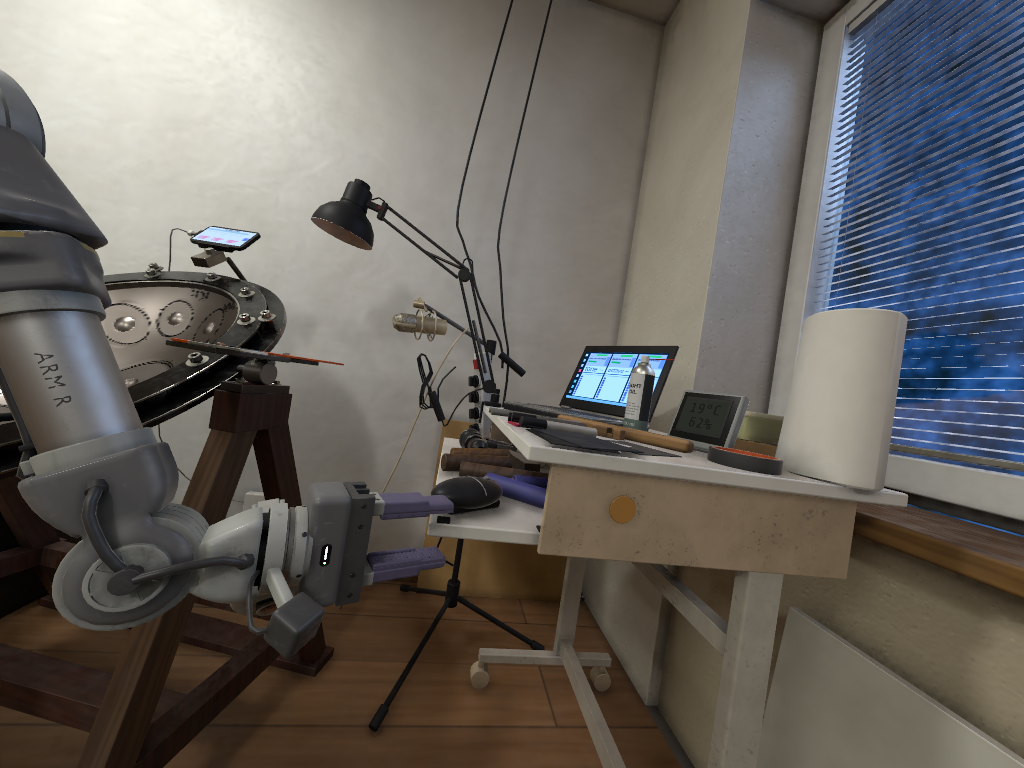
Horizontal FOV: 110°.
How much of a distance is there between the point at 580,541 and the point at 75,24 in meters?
2.24

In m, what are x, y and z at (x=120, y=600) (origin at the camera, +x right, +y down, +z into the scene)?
(-0.246, 0.136, 0.227)

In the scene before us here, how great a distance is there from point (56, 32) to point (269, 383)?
5.598 ft

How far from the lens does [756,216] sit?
3.376ft

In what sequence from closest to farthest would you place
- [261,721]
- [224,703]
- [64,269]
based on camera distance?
[64,269] < [224,703] < [261,721]

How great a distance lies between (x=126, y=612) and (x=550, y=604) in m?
1.43

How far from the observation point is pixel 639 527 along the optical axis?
1.367 feet

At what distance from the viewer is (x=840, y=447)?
0.45 m

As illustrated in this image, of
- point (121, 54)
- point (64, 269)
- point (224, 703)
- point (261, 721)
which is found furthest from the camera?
point (121, 54)

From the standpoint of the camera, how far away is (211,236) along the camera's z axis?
0.96 meters

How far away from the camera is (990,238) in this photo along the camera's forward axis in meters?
1.41

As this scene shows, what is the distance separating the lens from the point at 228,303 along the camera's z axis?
0.86m

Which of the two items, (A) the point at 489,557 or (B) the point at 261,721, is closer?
(B) the point at 261,721

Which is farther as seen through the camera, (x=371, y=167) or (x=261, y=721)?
(x=371, y=167)

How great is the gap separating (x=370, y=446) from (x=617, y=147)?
1.59 m

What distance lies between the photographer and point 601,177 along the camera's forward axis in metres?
1.52

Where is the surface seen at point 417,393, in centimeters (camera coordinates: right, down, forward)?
(-37.0, 3.7, 141.3)

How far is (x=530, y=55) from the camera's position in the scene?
57.76 inches

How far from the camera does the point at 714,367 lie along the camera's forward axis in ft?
3.33

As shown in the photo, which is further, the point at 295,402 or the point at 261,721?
the point at 295,402

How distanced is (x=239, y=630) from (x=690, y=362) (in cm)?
147.6

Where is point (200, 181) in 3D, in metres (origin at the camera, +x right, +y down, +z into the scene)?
(-1.109, -0.721, 1.286)

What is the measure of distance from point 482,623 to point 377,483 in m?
0.62
